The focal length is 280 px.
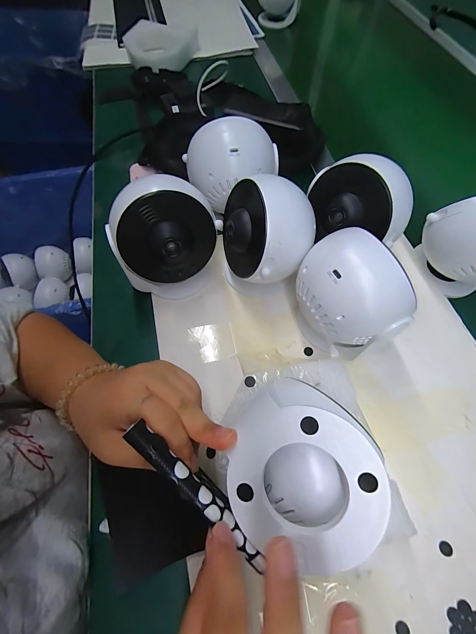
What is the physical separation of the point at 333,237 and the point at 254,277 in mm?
84

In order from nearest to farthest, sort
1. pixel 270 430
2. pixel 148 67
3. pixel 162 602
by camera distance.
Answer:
pixel 270 430
pixel 162 602
pixel 148 67

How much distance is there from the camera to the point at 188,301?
346mm

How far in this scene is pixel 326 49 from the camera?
3.453 feet

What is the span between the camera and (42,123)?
1.15 metres

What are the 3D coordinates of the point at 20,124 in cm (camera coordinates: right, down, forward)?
(-89.8, -79.6, 116.6)

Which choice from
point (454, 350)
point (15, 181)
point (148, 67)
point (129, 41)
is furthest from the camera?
point (15, 181)

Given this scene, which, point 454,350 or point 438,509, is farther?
point 454,350

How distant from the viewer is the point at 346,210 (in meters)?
0.29

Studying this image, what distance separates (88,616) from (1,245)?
90.1cm

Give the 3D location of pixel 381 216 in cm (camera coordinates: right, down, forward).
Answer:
(14.2, -10.0, 27.9)

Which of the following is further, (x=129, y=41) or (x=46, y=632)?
(x=129, y=41)

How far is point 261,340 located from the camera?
0.32 m

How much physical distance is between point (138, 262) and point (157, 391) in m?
0.16

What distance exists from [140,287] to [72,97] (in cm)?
114.9

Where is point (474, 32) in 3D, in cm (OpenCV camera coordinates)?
(60.3, -72.8, 72.1)

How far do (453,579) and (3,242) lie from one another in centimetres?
108.4

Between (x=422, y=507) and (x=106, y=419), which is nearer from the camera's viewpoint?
(x=106, y=419)

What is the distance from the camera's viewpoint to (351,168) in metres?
0.28

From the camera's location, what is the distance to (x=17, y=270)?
0.81 meters

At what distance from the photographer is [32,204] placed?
2.424ft

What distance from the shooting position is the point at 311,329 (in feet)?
1.06

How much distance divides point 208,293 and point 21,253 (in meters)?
0.75
